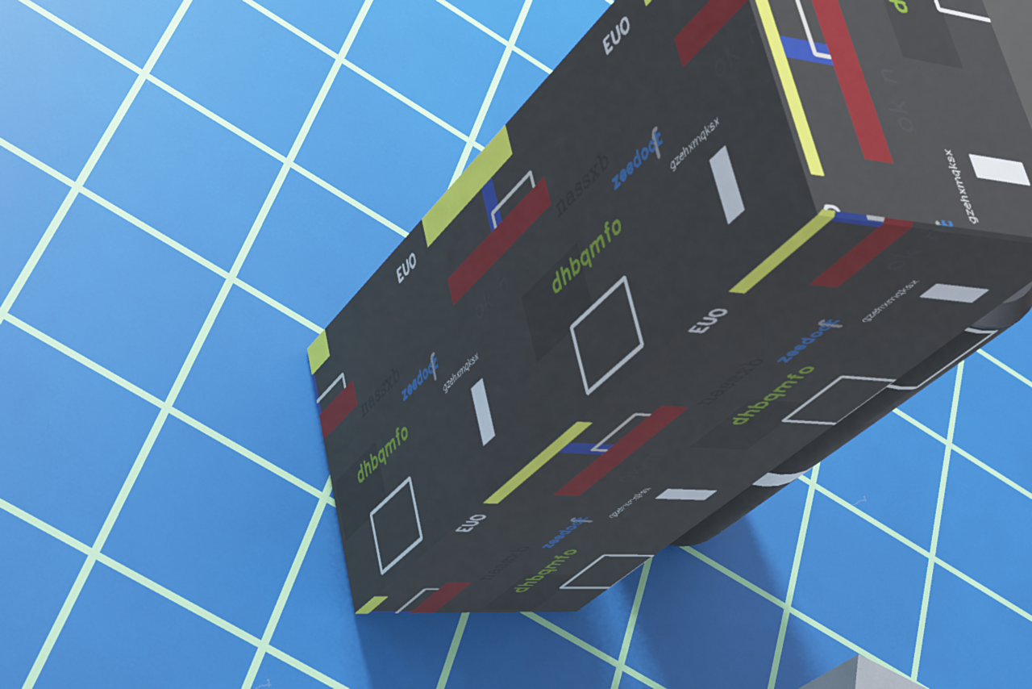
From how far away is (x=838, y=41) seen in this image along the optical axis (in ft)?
1.220

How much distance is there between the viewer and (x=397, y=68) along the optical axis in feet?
1.907

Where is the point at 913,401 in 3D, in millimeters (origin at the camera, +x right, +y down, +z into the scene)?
(127, 18, 626)

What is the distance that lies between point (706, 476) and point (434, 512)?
0.063 metres

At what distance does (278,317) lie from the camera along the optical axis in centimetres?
51.4

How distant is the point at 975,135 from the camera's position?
380 mm

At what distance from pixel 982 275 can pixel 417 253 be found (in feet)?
0.467

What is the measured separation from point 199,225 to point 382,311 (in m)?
0.067

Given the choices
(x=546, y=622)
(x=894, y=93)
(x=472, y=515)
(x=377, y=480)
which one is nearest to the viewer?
(x=894, y=93)

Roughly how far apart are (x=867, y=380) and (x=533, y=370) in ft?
0.233

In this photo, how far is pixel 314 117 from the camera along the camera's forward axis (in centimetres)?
55.5

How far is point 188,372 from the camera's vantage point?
1.613 ft

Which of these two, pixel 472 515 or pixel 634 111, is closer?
pixel 634 111

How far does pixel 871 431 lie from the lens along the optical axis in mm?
609

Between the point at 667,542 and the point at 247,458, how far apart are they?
0.106 meters

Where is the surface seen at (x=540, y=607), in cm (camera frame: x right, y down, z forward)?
(0.6, 6.8, 50.6)

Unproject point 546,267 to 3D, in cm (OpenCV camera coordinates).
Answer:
(0.6, -1.6, 41.8)

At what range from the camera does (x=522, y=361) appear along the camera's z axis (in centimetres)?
42.4

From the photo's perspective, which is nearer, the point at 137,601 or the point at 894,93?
the point at 894,93

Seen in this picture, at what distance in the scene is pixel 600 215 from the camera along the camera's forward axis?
1.320 ft

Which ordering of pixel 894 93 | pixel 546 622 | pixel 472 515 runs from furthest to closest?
pixel 546 622
pixel 472 515
pixel 894 93

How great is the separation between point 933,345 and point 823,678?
0.123 meters
